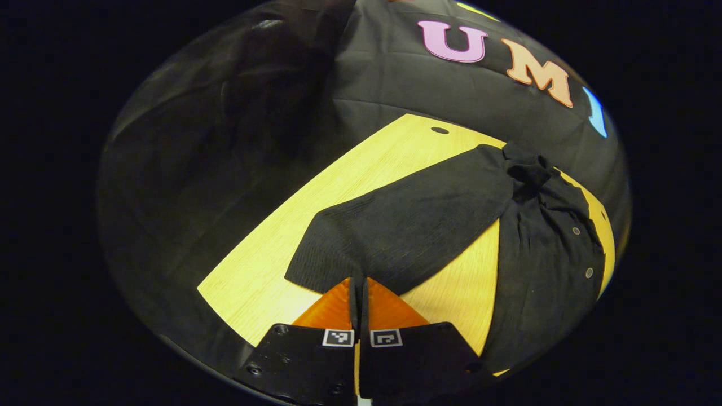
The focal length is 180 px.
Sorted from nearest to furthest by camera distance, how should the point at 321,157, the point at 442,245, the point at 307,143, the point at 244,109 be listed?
the point at 442,245
the point at 244,109
the point at 307,143
the point at 321,157

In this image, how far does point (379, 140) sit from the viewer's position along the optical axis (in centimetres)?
33.9

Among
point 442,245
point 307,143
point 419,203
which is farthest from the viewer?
point 307,143

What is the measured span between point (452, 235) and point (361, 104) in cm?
78.8

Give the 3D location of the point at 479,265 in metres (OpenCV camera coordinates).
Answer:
(0.122, 0.070, 0.143)

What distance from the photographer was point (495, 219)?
180 millimetres

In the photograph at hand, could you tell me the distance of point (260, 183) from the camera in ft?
1.556

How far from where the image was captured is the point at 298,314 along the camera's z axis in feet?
0.367

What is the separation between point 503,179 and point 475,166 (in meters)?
0.063

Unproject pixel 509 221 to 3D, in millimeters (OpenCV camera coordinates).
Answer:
(194, 25, 173)

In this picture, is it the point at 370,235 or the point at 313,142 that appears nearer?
the point at 370,235

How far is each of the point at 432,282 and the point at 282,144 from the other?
0.583m

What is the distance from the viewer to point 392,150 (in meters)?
0.305

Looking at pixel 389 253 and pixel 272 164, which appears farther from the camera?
pixel 272 164

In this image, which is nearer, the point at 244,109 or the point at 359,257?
the point at 359,257

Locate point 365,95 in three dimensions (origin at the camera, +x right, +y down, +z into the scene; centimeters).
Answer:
(2.5, -57.1, 67.3)

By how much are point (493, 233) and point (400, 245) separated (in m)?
0.122

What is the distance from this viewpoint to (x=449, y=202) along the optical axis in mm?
201

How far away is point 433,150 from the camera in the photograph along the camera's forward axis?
315mm

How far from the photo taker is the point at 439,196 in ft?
0.682

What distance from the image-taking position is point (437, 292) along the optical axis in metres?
0.128

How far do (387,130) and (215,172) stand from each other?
0.418 meters

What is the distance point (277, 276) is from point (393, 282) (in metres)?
0.103
